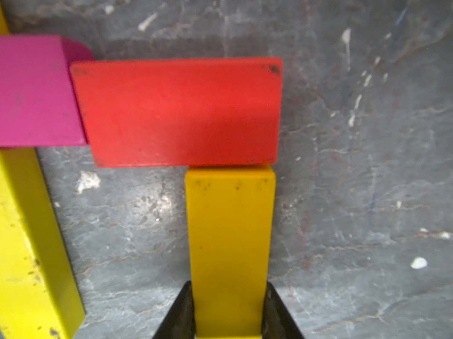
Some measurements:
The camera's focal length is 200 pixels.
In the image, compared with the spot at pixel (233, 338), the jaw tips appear higher.
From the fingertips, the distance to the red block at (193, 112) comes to 0.078 m.
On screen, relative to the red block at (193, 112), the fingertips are lower.
